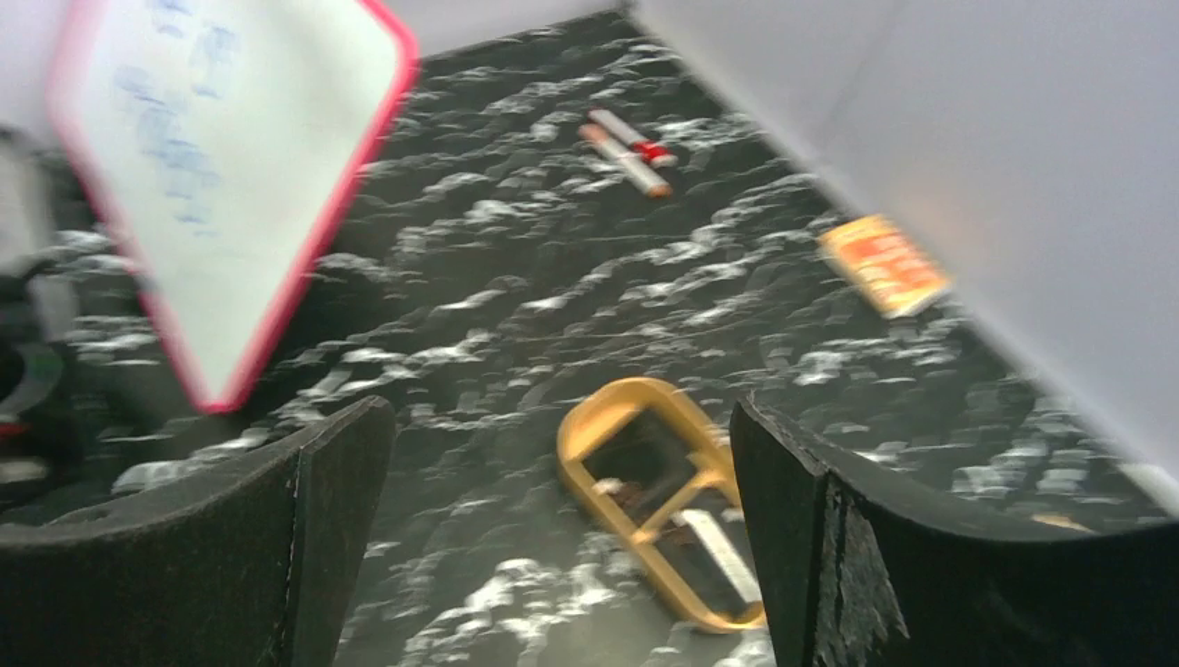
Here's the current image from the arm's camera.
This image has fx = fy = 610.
Which side of the image would the tan tray near (x=636, y=395) move toward on its way to the orange booklet, the left or the right?
Right.
The orange booklet: which way does the card holder near (x=644, y=457) have to move to get there, right or left?
Right.
Given the tan tray near (x=636, y=395), is the orange booklet down or up from it in the picture?
Up.
Should the orange booklet go down or up in the frame in order to reach the card holder near (x=644, y=457)?
Down.
